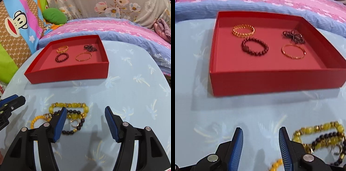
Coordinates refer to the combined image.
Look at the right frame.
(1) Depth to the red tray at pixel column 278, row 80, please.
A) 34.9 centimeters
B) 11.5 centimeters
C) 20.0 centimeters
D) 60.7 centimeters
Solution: C
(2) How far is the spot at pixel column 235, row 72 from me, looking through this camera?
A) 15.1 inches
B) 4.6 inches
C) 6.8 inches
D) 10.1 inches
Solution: C
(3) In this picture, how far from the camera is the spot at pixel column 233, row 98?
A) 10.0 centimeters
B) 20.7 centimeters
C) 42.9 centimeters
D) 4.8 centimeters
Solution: B
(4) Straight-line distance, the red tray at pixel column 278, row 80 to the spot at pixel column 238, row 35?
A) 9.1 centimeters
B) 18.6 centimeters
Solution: B
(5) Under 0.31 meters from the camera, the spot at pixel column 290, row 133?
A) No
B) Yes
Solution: B
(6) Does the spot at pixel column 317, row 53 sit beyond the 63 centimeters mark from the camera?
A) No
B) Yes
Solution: A
